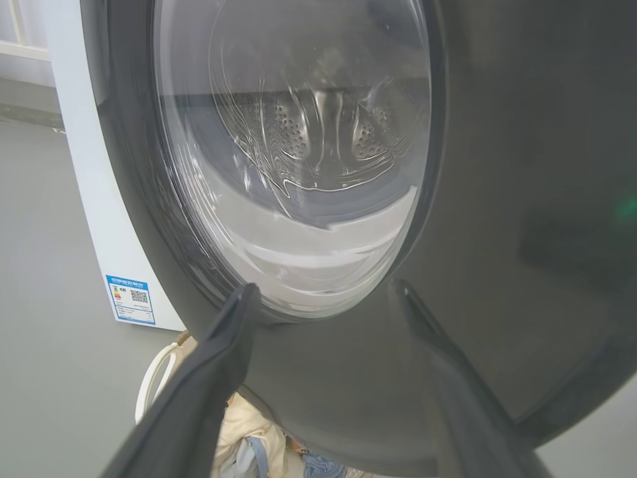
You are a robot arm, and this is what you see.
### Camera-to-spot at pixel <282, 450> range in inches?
The spot at pixel <282, 450> has a depth from the camera of 15.2 inches.

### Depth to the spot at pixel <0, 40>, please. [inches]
The depth of the spot at pixel <0, 40> is 30.2 inches.

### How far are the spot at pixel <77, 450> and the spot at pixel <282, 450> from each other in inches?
The actual distance between the spot at pixel <77, 450> and the spot at pixel <282, 450> is close to 9.9 inches.

